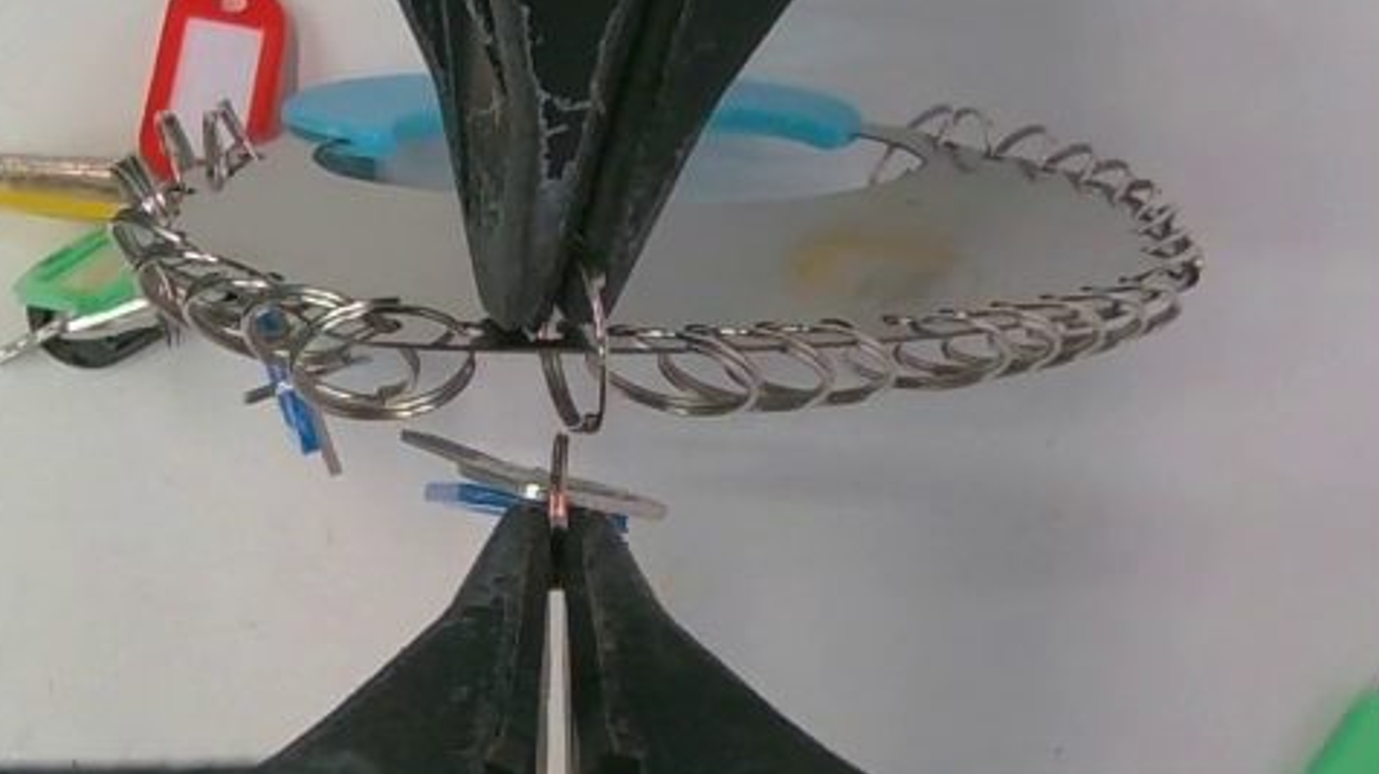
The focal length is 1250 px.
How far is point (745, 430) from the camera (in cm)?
27.0
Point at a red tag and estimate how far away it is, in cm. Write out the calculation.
Location: (221, 39)
Opposite edges: (155, 70), (279, 85)
Size in the image = √((279 - 155)² + (85 - 70)²) = 125 px
Actual size ≈ 2.3 cm
Depth = focal length × actual size / size in the image = 1250 × 2.3 / 125 = 23.0 cm
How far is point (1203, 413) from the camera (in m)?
0.305
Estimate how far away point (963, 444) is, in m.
0.286
